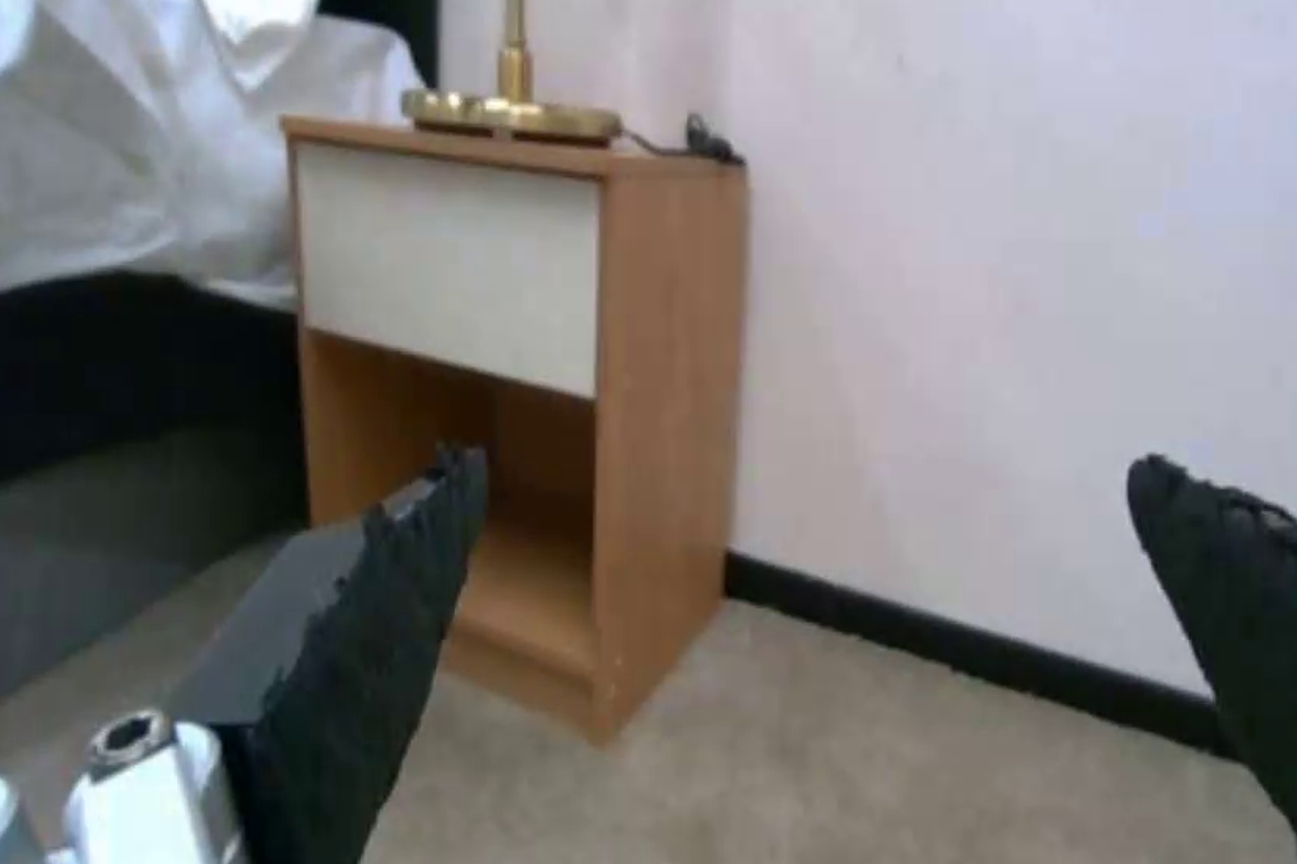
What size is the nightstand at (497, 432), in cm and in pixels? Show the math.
Physical span: about 49.7 cm
Edge pixels: (304, 420), (734, 448)
Span in pixels = sqrt((734 - 304)^2 + (448 - 420)^2) = 431 px
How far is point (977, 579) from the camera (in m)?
0.935
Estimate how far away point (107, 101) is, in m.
0.605
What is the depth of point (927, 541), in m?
0.949
